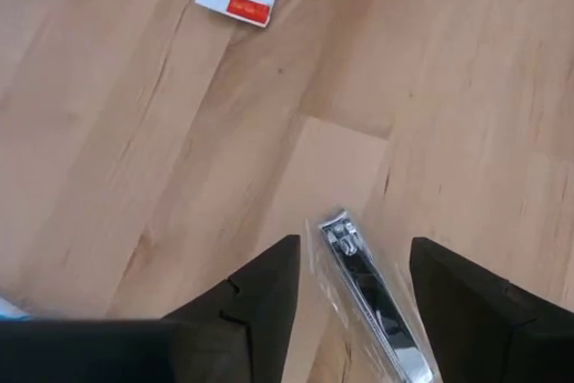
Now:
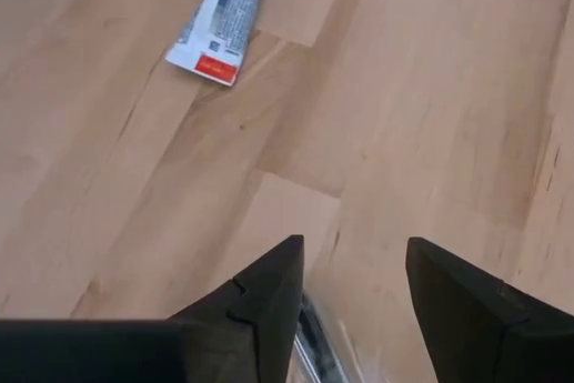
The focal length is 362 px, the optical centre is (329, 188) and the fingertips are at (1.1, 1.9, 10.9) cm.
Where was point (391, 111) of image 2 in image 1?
[439, 45]
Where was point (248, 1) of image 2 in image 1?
out of view
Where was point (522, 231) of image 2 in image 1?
out of view
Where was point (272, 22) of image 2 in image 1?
out of view
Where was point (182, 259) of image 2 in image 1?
[229, 209]
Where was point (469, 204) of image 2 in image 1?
[527, 142]
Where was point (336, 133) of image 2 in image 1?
[380, 72]
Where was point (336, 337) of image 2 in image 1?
[391, 280]
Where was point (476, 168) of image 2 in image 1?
[535, 103]
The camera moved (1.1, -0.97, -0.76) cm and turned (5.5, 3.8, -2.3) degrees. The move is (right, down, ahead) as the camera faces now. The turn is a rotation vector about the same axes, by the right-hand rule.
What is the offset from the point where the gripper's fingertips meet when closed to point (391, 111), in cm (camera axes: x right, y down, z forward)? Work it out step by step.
Same point in image 1: (439, 45)
Lens distortion: small
Corrected for the turn = (439, 45) rotated by (-5.5, -3.8, 2.3) degrees = (415, 90)
Shift in x = 415 - 391 = 24 px
Pixels from centre = 415 - 329 = 86 px
Depth = (focal length * move right - pixels from centre * move ahead) / shift = (362 * 1.1 - 86 * (-0.76)) / 24 = (398.2 - (-65.36)) / 24 = 463.56 / 24 = 19.3 cm
Right of the camera = (x - centre x) * depth / focal length = (391 - 329) * 19.3 / 362 = 3.3 cm
Down from the camera = (y - centre y) * depth / focal length = (111 - 188) * 19.3 / 362 = -4.1 cm
From the fingertips = (right, down, depth) - fingertips = (3.3, -4.1, 19.3) - (1.1, 1.9, 10.9) = (2.2, -6.0, 8.4) cm
Between the fingers? no
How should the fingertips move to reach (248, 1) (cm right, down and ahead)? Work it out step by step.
Same point in image 1: out of view, so can't triangulate
Estimated depth ~ 19.1 cm
Right of the camera = (x - centre x) * depth / focal length = (248 - 329) * 19.1 / 362 = -4.3 cm
Down from the camera = (y - centre y) * depth / focal length = (1 - 188) * 19.1 / 362 = -9.9 cm
From the fingertips = (right, down, depth) - fingertips = (-4.3, -9.9, 19.1) - (1.1, 1.9, 10.9) = (-5.4, -11.8, 8.2) cm
Between the fingers? no
